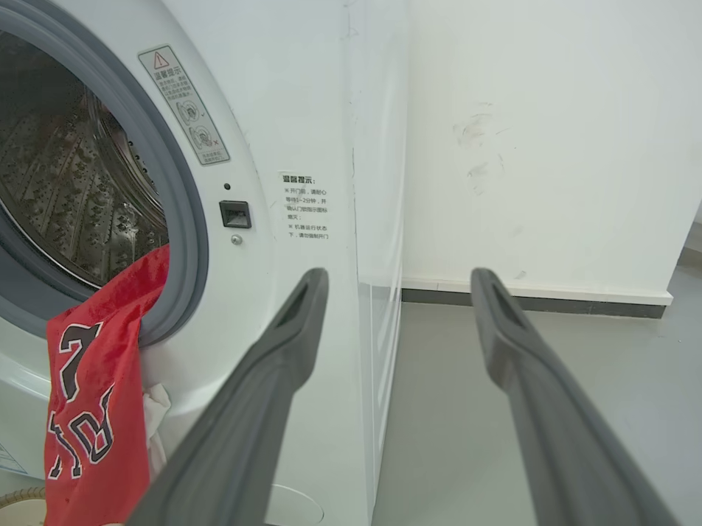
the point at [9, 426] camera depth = 52.3 cm.
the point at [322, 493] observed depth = 45.5 cm.
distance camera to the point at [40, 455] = 54.7 cm.
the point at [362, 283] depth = 30.5 cm.
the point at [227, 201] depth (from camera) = 29.8 cm.
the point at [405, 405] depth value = 71.5 cm.
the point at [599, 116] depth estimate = 70.1 cm.
